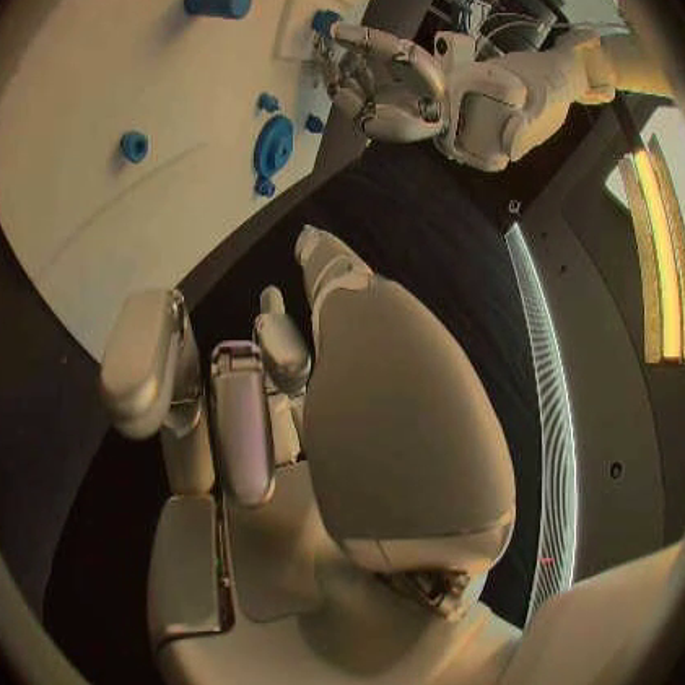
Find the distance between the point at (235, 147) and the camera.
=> 15.7 cm
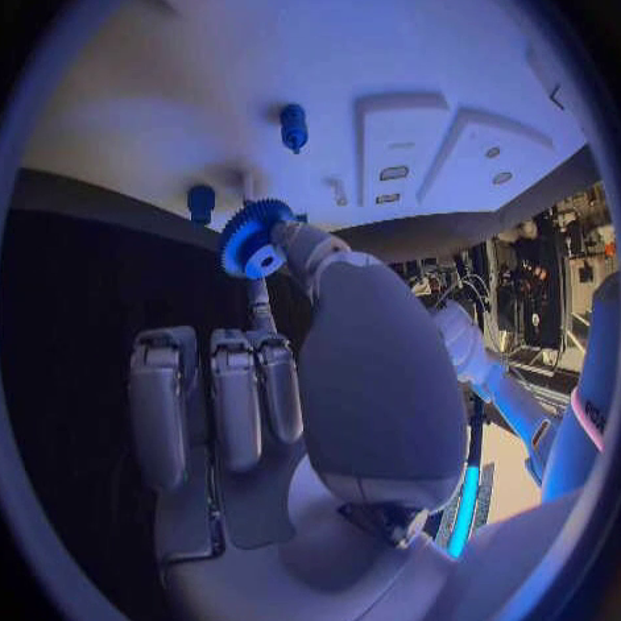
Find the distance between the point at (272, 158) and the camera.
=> 10.2 cm
